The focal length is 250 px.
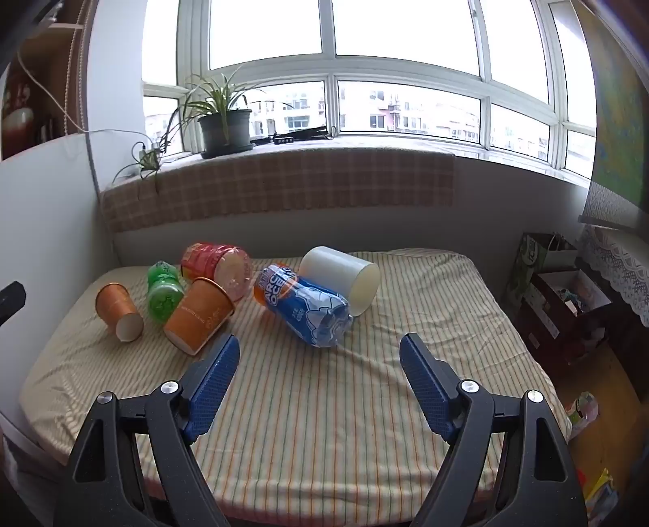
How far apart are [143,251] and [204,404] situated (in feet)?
2.221

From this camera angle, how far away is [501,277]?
24.85 inches

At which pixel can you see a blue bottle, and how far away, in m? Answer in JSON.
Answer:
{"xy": [304, 306], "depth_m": 0.260}

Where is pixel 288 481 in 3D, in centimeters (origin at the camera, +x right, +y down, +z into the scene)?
(-2.6, 17.6, 15.0)

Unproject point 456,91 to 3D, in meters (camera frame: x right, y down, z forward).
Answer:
(0.730, -0.951, 0.928)

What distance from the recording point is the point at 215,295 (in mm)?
286

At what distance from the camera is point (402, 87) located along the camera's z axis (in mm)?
973

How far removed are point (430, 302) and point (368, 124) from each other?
1090 millimetres

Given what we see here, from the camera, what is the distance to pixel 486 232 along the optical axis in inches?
21.64

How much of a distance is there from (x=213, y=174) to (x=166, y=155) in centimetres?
75.5

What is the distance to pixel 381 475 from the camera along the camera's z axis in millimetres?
150

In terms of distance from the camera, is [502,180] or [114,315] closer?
[114,315]

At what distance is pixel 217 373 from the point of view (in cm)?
8.6

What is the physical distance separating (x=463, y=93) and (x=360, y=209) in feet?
3.768

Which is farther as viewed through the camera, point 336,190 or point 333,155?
point 336,190

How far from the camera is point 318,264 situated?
32.0cm

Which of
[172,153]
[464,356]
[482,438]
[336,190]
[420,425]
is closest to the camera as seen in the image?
[482,438]

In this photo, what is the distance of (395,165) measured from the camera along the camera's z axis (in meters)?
0.473

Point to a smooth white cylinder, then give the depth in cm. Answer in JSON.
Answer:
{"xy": [341, 273], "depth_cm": 29.6}
